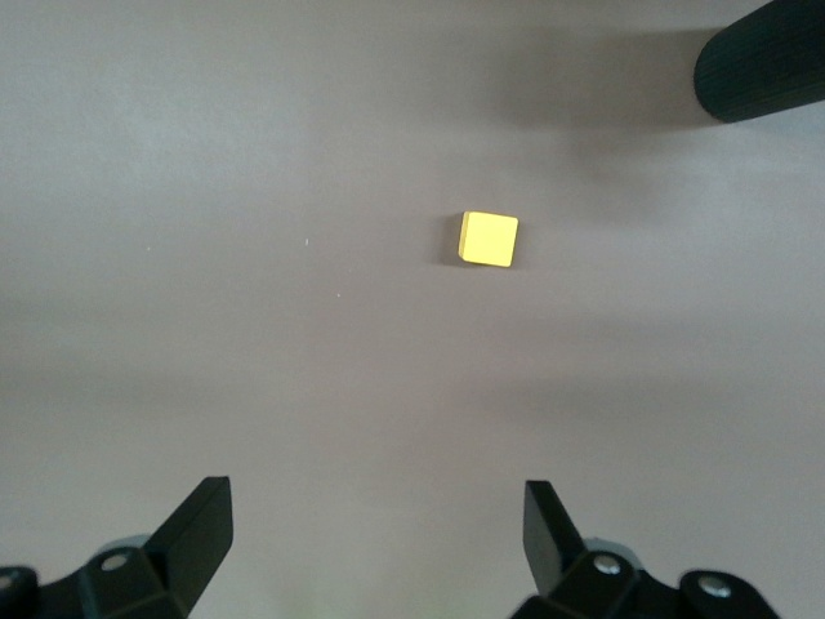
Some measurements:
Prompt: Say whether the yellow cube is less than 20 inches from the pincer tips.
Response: Yes.

